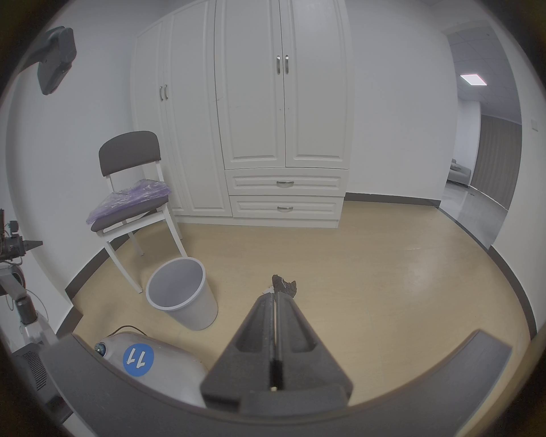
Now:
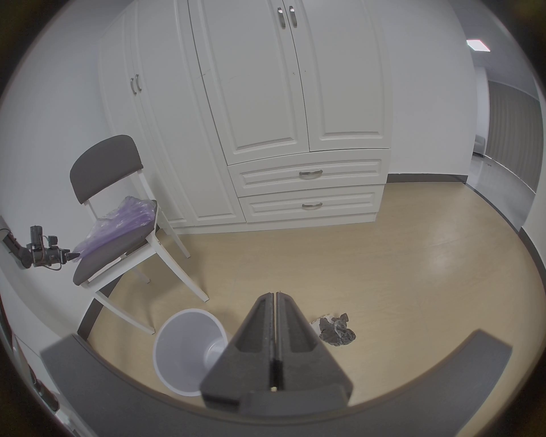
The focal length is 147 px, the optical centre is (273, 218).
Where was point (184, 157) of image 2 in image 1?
[192, 158]
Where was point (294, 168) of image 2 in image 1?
[273, 178]
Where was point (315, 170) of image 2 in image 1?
[289, 181]
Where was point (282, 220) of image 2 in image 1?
[261, 218]
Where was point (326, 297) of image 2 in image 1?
[285, 274]
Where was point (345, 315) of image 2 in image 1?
[294, 282]
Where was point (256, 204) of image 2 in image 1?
[242, 203]
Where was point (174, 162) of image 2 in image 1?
[183, 160]
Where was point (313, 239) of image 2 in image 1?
[284, 235]
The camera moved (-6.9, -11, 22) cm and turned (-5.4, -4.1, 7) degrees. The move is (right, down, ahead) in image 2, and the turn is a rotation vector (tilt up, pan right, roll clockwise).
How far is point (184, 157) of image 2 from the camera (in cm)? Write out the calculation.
In image 1: (192, 158)
Lens distortion: too large to triangulate
Estimated depth ≈ 67.8 cm
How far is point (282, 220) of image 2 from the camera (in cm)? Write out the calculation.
In image 1: (261, 218)
Lens distortion: small
With the camera's turn undone = (261, 218) rotated by (5.4, 4.1, -7) degrees = (271, 205)
Shift in y = 205 - 220 = -15 px
Pixels from centre = 205 - 218 = -13 px
Depth = (focal length × move down - pixels from centre × move ahead) / shift = (147 × (-11) - (-13) × 22) / (-15) = (-1617 - (-286)) / (-15) = -1331 / (-15) = 88.7 cm
